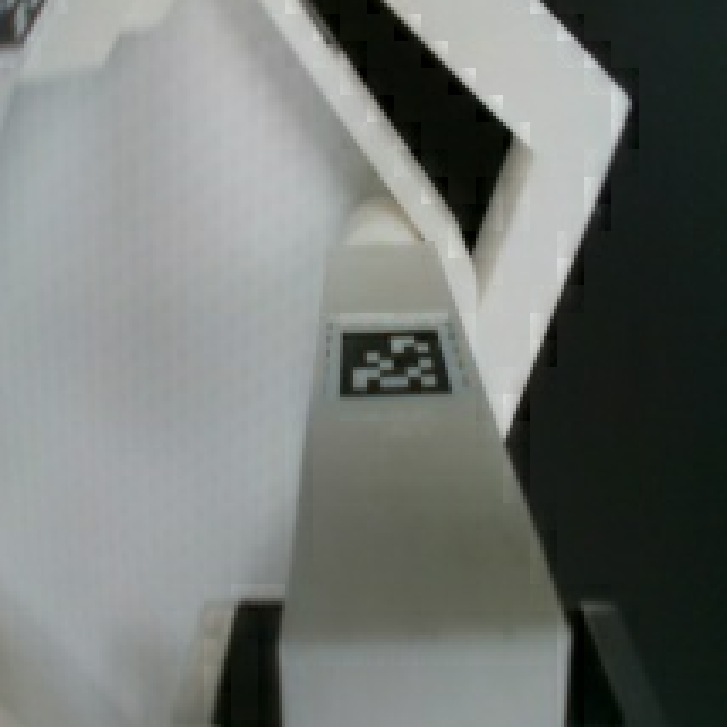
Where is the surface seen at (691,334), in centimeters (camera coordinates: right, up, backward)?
(12.2, 0.6, -19.8)

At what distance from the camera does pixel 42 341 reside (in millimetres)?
209

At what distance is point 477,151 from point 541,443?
69mm

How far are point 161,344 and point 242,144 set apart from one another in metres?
0.054

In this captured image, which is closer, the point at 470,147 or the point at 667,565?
the point at 470,147

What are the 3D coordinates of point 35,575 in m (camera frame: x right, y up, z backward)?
(-0.137, -0.050, -0.227)

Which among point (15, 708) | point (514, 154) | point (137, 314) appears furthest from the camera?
point (15, 708)

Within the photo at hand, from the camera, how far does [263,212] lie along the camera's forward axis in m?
0.194

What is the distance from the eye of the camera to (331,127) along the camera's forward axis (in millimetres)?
188

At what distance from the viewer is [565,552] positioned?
0.216 m

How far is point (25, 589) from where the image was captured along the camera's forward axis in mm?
229

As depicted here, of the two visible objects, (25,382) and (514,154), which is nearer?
(514,154)

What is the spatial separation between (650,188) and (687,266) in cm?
2.2

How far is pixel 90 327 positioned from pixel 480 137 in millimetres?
151

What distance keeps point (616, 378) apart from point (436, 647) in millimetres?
166

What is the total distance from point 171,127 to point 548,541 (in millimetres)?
169

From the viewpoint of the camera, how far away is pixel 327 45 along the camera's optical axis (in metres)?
0.159

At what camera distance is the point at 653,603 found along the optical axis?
21.9cm

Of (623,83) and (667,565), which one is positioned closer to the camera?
(623,83)

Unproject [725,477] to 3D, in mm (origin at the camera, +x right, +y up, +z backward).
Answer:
(141, -25, -207)

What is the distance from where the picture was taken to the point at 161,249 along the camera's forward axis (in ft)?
0.654

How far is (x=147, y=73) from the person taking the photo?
18.8 centimetres

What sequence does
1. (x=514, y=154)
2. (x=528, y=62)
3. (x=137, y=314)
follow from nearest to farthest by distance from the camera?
(x=528, y=62) → (x=514, y=154) → (x=137, y=314)
